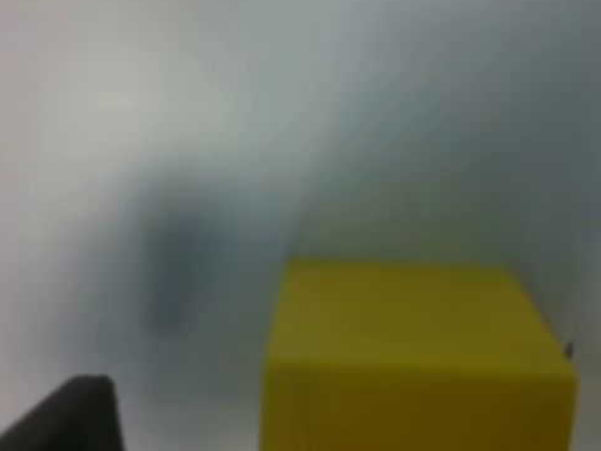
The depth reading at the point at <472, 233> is 4.9 in.
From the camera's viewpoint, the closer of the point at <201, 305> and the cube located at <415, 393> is the cube located at <415, 393>.
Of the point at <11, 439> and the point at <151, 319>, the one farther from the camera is the point at <151, 319>.
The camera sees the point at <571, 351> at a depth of 5.1 in.
